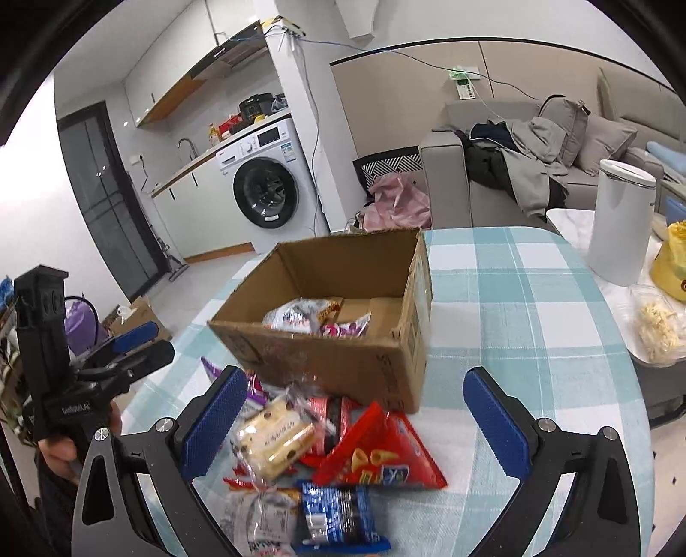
1. Where along the depth axis is the surface at <151, 240>, counting from the camera?
1.99 m.
2. what is distance of the surface at <457, 160> to the camera
0.92 m.
3. the surface at <159, 138> further than 0.9 m from cam
(yes/no)
Yes.
4. What's the camera-distance offset of the surface at <352, 165> beyond the surface at <569, 270>?
1.36 m.
5. From this vantage point, how far off is the surface at <373, 200>?
1.85 m.
6. What is the distance between the camera and the surface at <401, 73>?
1.26 m.
